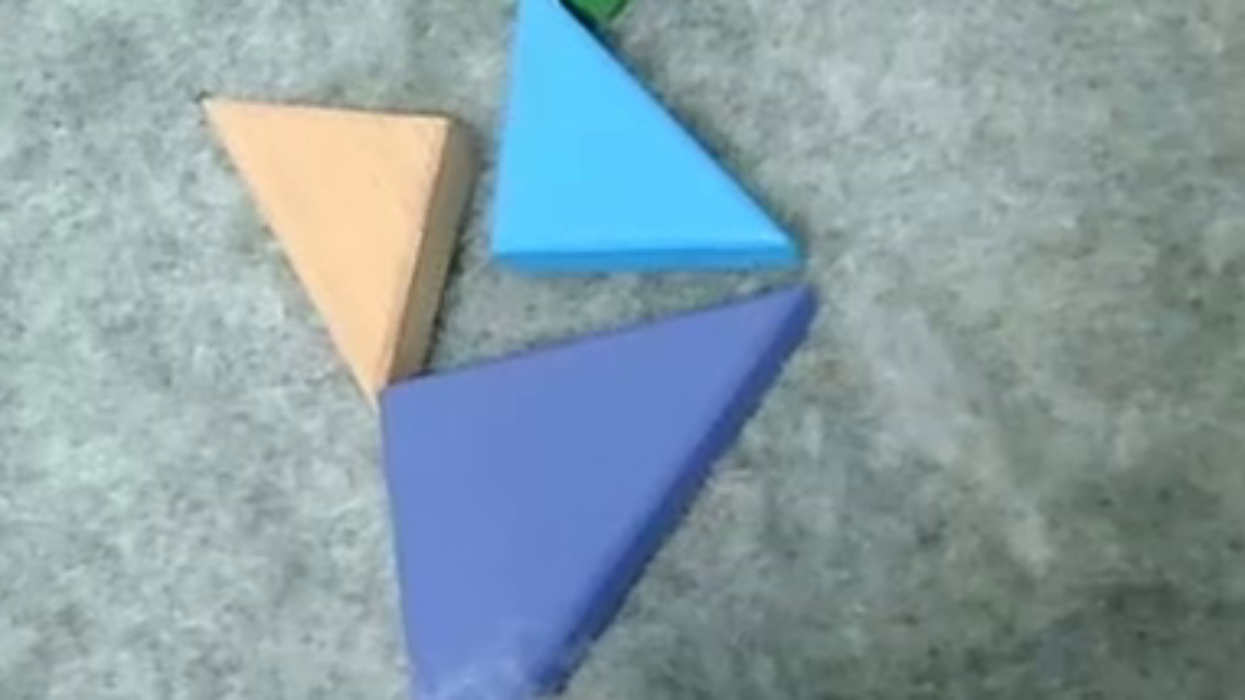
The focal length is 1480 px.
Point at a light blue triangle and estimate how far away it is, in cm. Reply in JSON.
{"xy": [609, 188], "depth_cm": 14.4}
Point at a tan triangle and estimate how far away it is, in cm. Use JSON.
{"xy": [364, 188], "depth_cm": 15.0}
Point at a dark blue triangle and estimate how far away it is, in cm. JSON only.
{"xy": [544, 466], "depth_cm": 13.6}
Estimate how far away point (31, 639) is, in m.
0.156
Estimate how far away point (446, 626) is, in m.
0.134
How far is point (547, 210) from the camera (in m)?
0.145
